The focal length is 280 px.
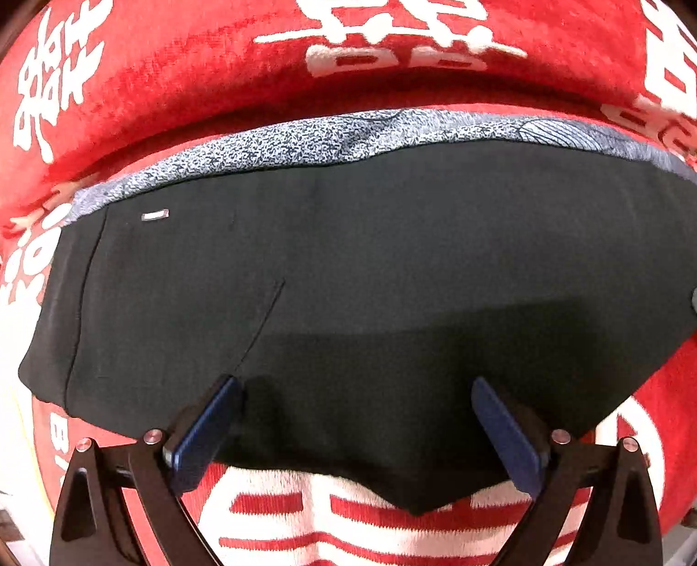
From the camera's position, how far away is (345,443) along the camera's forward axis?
0.340 ft

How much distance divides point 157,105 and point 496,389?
29.7 centimetres

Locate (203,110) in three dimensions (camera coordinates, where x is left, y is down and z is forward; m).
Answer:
(0.126, -0.151, 0.191)

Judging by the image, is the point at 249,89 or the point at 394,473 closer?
the point at 394,473

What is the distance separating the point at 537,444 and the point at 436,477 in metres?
0.052

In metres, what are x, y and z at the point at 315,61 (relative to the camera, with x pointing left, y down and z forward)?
(0.026, -0.166, 0.165)

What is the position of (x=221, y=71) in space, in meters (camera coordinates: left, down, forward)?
(0.094, -0.157, 0.152)

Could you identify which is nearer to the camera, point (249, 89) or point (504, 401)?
point (504, 401)

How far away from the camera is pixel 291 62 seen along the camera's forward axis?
161 millimetres

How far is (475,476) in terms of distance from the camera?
92 mm

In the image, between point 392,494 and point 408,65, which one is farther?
point 408,65

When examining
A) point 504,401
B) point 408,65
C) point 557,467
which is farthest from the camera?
point 408,65

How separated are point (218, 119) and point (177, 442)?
24.0 cm

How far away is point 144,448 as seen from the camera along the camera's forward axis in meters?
0.062

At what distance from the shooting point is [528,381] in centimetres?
9.6

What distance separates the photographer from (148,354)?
11.8 cm

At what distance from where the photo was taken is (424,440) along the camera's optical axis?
3.98 inches

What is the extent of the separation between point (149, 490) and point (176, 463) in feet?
0.061

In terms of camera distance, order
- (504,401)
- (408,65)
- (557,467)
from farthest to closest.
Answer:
1. (408,65)
2. (504,401)
3. (557,467)

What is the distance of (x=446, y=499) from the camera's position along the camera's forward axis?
9.1 cm

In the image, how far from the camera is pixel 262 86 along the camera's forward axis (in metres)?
0.183

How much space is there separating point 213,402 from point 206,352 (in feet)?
0.104

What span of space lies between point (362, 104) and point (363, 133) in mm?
74
